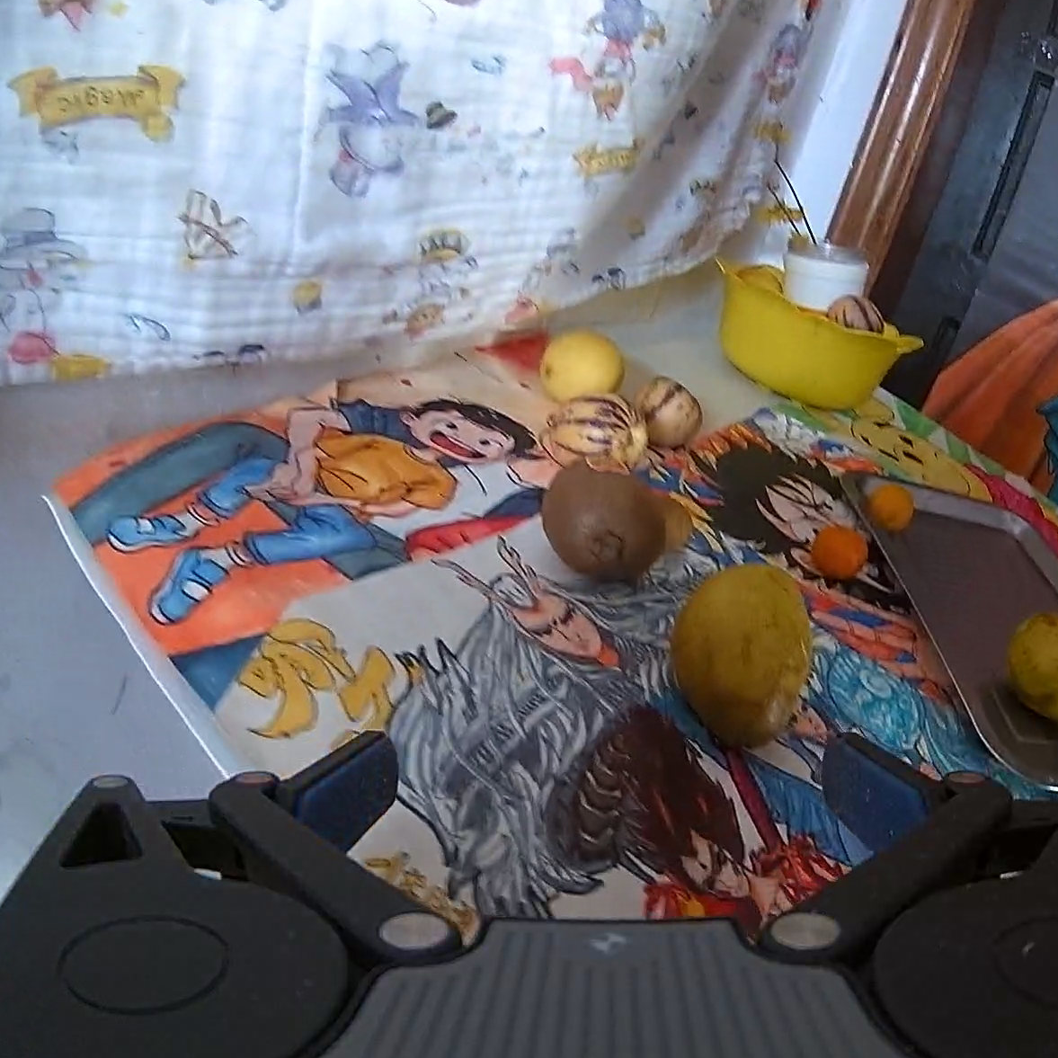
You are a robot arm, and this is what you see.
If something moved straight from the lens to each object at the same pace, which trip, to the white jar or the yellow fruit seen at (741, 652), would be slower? The white jar
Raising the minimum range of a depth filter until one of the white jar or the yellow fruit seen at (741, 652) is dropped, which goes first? The yellow fruit
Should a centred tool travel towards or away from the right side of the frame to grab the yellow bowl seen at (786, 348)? Towards
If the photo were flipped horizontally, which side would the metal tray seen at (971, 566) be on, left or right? Left
